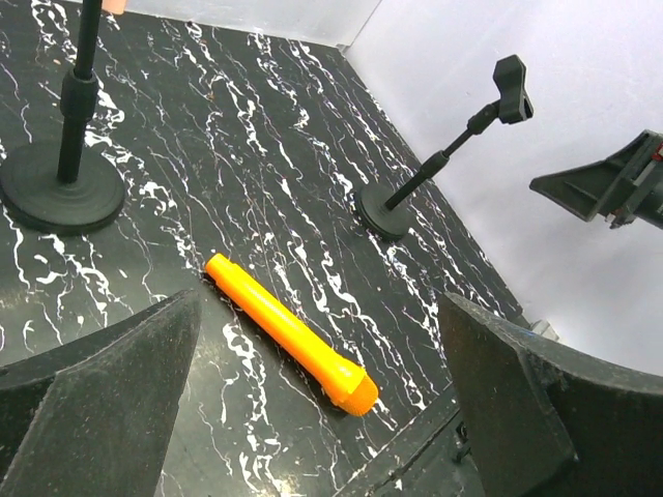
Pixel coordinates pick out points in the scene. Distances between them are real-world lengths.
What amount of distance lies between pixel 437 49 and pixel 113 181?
0.68 m

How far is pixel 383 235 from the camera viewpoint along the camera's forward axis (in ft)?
2.13

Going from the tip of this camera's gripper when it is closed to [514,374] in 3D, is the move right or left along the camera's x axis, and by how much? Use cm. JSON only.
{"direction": "right", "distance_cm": 4.5}

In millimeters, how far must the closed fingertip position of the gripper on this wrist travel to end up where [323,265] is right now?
403

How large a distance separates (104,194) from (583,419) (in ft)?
1.47

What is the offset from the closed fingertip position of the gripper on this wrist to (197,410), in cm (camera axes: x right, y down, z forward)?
(-11.5, 12.8, 22.3)

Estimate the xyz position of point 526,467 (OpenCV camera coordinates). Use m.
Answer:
(0.044, 0.046, 0.086)

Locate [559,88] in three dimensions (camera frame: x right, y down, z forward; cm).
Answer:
(40.0, -27.7, 68.0)

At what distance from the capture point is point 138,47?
1.880ft

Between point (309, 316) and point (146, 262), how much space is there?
0.20m

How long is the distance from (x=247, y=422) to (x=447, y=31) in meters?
0.79

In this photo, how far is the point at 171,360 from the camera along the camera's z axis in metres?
0.12

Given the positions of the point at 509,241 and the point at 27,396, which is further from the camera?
the point at 509,241

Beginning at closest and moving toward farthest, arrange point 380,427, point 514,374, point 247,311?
point 514,374 → point 247,311 → point 380,427

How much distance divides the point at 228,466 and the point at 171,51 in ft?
1.88

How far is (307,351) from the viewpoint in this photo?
429 millimetres

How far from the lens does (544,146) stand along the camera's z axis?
712 millimetres

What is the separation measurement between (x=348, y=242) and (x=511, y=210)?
1.218 feet

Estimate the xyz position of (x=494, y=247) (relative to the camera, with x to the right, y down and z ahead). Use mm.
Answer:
(342, -8, 811)

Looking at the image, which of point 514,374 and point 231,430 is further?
point 231,430

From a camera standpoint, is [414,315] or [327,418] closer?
[327,418]

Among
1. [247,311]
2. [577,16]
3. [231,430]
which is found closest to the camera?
[231,430]

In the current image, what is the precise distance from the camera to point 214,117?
0.59 meters

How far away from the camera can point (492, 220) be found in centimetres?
80.4

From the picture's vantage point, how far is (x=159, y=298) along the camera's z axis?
406 mm

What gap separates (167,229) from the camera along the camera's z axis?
451 mm

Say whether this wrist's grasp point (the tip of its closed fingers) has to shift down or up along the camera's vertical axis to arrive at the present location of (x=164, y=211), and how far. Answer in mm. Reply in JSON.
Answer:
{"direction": "up", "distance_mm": 64}
